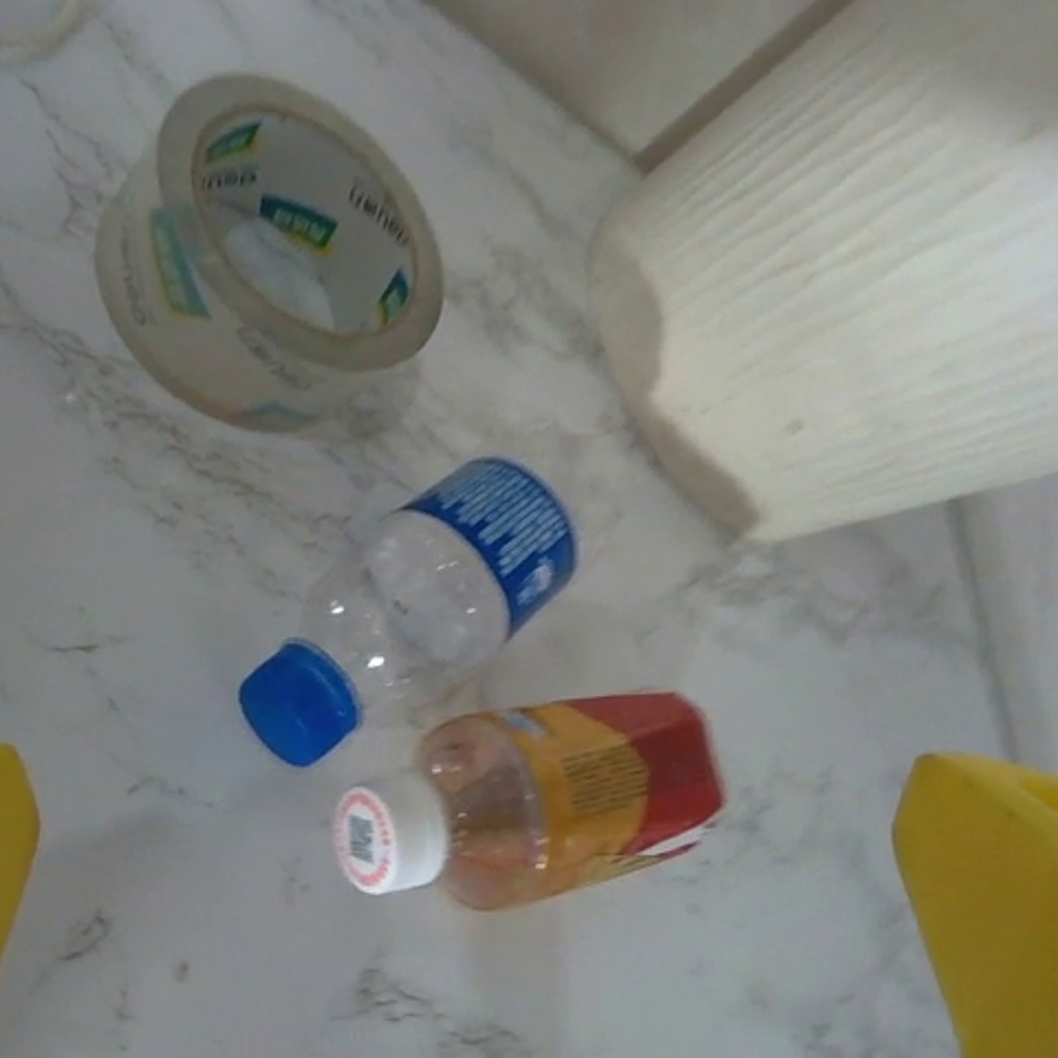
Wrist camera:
Looking from the camera, where would a wedge on the blue cap at [298, 704] stop it from drifting sideways into the bottle at [525, 805], left or right? Answer: right
If I poke the blue cap at [298, 704] on its left side, will it slide toward the centre of the photo? Answer: yes
Would a sticker reading 'bigger of the pair' be misplaced if it went on the bottle at [525, 805] rather than the blue cap at [298, 704]? Answer: no
Should the robot plan a narrower path for the bottle at [525, 805] than for the white cap at [393, 821]? Answer: no
